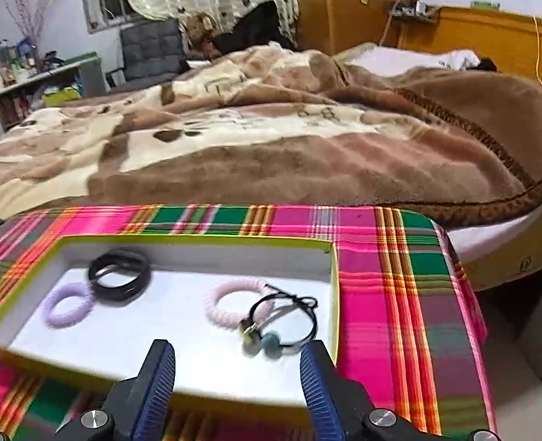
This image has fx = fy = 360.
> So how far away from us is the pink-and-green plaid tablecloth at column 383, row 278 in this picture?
The pink-and-green plaid tablecloth at column 383, row 278 sits about 30 cm away.
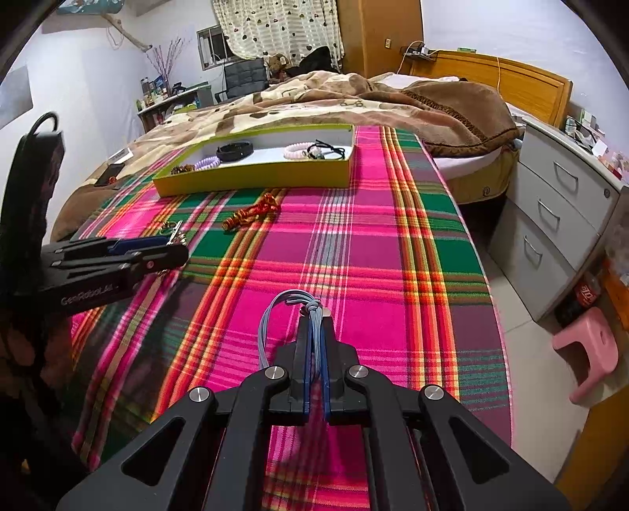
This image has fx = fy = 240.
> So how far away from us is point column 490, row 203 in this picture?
Point column 490, row 203 sits about 73 cm away.
